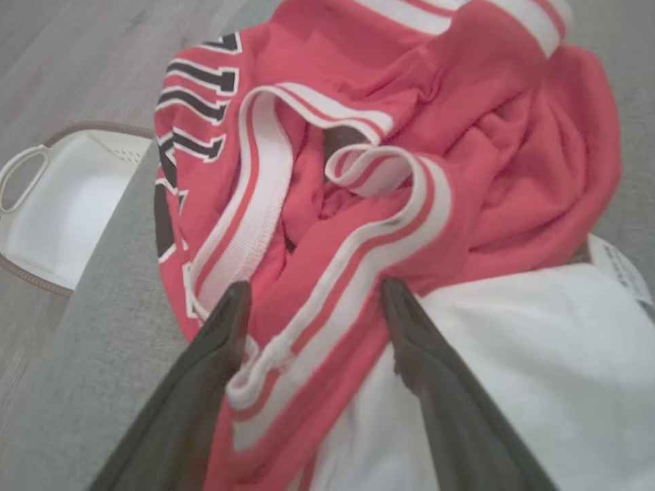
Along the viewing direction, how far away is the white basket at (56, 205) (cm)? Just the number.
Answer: 47.4
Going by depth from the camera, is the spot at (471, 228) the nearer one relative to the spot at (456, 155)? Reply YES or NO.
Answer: YES
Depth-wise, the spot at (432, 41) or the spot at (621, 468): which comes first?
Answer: spot at (621, 468)
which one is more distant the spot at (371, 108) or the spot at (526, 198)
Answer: spot at (371, 108)
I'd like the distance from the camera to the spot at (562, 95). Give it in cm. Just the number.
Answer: 11.9
